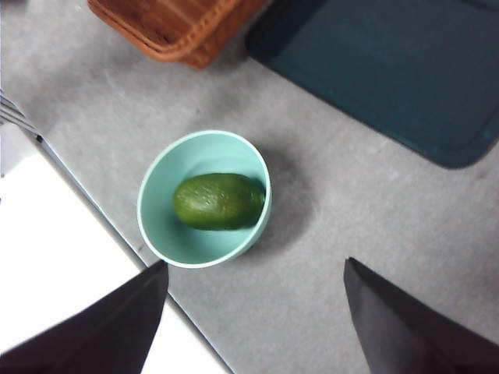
Question: How far is the green avocado from my fingertips? Tell me briefly.
Answer: About 0.173 metres.

Question: How far is the bowl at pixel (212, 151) from my fingertips? Tell me briefly.
Answer: About 0.217 metres.

